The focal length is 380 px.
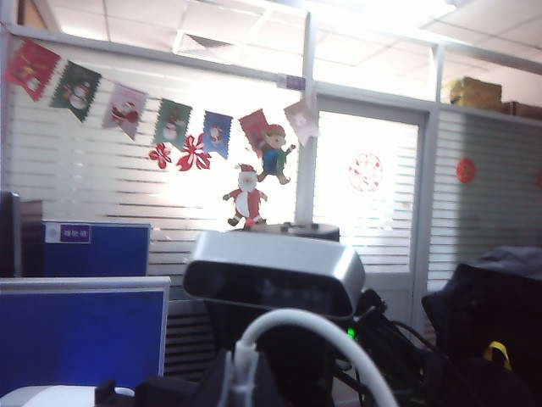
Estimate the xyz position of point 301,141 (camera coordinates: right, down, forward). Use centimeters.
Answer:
(10.4, -28.7, 173.9)

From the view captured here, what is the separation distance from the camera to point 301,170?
1727 millimetres

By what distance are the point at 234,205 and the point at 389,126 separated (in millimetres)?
807

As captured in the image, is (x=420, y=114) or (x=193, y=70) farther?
(x=420, y=114)

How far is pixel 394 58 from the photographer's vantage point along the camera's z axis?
2.059m

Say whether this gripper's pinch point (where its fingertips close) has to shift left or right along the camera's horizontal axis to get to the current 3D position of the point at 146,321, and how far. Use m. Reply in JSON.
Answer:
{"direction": "left", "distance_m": 0.214}

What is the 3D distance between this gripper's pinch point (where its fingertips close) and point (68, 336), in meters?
0.647

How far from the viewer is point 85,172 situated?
1482 mm

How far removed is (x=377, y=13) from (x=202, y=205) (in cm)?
123.7

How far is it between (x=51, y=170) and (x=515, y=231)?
2084 millimetres

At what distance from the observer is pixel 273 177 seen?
1.728 metres

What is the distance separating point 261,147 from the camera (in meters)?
1.711

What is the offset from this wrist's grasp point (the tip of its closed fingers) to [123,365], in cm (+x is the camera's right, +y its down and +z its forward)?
(-24.8, 23.0, 54.7)

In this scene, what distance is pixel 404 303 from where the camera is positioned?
179.4cm

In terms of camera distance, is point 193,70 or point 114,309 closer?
point 114,309

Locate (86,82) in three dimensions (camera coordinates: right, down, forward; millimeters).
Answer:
(-731, -465, 1477)

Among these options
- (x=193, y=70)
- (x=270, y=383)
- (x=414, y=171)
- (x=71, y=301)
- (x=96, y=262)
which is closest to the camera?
(x=270, y=383)

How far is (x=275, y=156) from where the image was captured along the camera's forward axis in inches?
68.08

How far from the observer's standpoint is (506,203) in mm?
1898

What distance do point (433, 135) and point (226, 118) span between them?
96.4 centimetres

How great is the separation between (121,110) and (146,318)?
111.2 cm

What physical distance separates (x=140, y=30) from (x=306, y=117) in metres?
1.104

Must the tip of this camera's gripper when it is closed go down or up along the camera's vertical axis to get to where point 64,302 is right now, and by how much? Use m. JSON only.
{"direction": "down", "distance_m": 0.119}

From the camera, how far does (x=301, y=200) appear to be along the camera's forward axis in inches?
67.90

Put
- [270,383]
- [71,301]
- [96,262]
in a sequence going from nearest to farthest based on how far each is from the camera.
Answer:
[270,383] < [71,301] < [96,262]

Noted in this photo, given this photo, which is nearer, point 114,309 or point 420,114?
point 114,309

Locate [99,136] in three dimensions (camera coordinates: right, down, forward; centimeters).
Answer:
(-69.3, -26.5, 149.7)
